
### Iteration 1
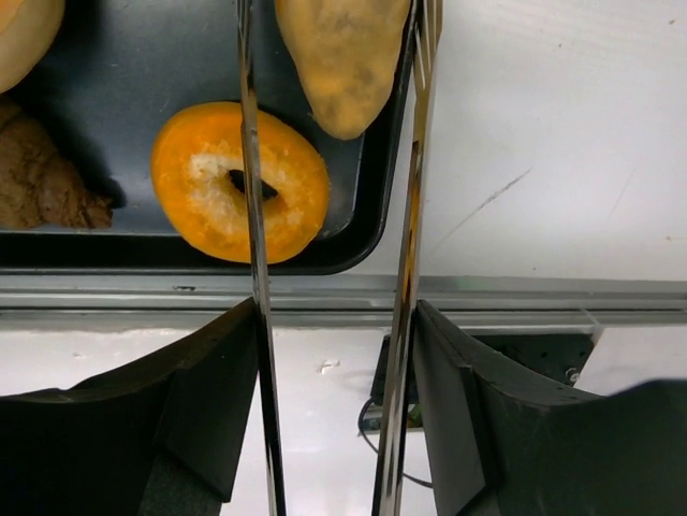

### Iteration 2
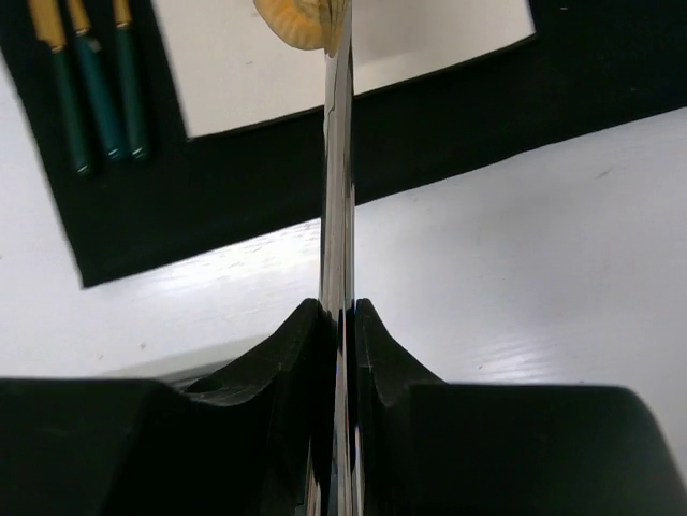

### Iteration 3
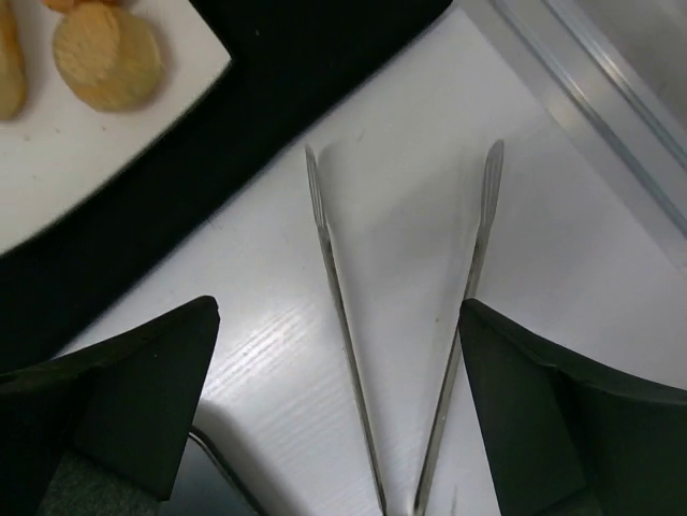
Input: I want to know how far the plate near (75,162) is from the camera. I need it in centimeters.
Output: approx. 28.8 centimetres
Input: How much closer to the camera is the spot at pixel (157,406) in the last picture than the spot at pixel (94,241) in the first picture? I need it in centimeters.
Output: 14.6 centimetres
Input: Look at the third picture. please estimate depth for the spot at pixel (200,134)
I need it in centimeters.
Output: approx. 28.4 centimetres
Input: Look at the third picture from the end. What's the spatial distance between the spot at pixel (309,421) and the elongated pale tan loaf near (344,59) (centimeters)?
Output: approx. 29.3 centimetres
